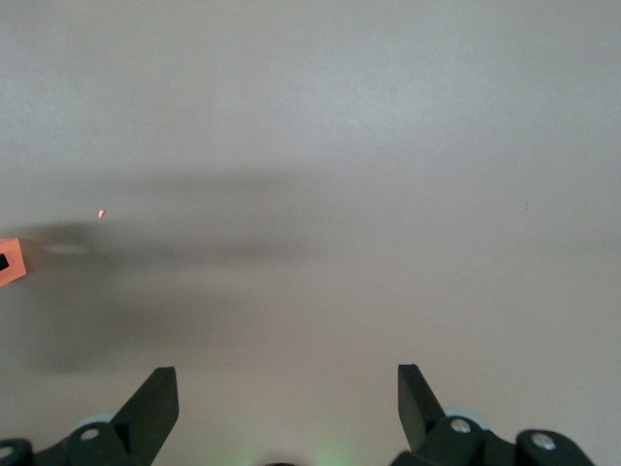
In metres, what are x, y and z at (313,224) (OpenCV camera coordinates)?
(0.001, -0.015, 0.582)

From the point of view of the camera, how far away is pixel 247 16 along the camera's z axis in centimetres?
50.5

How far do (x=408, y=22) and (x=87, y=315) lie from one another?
26.25 inches

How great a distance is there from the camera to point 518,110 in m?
0.54

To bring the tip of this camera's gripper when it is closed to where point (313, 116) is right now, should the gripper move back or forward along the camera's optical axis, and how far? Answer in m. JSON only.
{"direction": "forward", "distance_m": 0.376}

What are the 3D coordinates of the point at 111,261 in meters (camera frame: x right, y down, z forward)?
(-0.321, 0.043, 0.593)

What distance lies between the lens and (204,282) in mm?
604

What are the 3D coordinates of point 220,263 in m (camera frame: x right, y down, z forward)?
(-0.146, 0.046, 0.596)

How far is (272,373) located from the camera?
0.65m

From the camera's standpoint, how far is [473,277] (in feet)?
1.99

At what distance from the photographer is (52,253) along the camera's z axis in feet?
1.93

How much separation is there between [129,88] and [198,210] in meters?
0.19

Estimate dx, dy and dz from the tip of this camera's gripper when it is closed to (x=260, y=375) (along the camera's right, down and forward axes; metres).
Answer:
(-0.080, 0.184, 0.486)

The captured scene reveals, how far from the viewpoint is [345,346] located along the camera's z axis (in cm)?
63.7

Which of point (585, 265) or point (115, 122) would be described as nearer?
point (115, 122)

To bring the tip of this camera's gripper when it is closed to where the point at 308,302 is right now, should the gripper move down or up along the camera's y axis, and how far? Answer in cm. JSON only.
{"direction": "down", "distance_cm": 5.1}

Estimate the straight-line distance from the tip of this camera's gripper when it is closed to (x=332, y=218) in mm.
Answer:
426

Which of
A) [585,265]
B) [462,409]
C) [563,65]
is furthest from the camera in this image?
[462,409]

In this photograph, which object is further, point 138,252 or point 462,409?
point 462,409

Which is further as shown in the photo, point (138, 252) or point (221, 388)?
point (221, 388)

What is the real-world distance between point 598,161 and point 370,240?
36.2 cm

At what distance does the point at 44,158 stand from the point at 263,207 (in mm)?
331

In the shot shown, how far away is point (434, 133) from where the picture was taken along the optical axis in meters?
0.55

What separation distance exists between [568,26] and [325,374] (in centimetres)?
63.8

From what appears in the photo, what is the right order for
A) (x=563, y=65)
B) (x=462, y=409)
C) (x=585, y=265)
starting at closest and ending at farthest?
1. (x=563, y=65)
2. (x=585, y=265)
3. (x=462, y=409)

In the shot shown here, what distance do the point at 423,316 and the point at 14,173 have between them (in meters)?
0.67

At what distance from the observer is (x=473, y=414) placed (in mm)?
676
